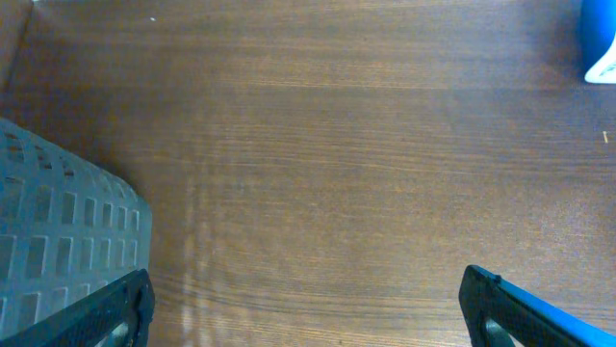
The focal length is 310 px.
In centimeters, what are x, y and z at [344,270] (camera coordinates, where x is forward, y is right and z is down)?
(34.5, 3.9, 10.5)

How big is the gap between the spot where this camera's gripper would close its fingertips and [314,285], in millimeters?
264

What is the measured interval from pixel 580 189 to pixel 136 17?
62.5cm

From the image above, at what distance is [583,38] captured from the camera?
373mm

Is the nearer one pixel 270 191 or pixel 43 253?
pixel 43 253

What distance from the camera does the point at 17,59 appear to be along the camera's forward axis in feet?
1.563

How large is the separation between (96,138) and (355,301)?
0.399 m

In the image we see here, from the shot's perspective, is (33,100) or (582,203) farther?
(33,100)

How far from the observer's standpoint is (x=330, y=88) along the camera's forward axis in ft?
1.314

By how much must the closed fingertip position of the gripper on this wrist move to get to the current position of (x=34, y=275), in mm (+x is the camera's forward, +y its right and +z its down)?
(107, -179, 32)

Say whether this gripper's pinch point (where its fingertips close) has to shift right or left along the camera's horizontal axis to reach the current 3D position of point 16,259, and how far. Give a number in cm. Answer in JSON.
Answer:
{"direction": "left", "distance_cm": 17.9}

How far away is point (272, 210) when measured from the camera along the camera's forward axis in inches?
14.58

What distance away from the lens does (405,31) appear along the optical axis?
0.408 m

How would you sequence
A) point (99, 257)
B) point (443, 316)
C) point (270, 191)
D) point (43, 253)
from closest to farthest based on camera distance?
point (43, 253) → point (99, 257) → point (443, 316) → point (270, 191)

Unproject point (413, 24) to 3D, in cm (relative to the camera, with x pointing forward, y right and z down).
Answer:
(40.9, 13.7, -19.7)

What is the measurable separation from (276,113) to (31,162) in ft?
0.825

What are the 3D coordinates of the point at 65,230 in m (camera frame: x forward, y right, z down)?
(0.233, -0.183, 0.042)

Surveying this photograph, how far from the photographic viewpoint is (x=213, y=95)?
41.9cm

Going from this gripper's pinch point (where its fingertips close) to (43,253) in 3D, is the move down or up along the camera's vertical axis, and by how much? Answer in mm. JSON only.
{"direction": "down", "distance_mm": 20}

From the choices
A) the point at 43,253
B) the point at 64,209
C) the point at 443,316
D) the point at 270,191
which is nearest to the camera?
the point at 43,253

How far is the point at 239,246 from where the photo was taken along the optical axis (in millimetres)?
365

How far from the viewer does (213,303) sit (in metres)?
0.352

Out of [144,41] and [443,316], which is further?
[144,41]

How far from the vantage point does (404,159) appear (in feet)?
1.203

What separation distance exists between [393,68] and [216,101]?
0.770 ft

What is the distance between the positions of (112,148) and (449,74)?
17.68 inches
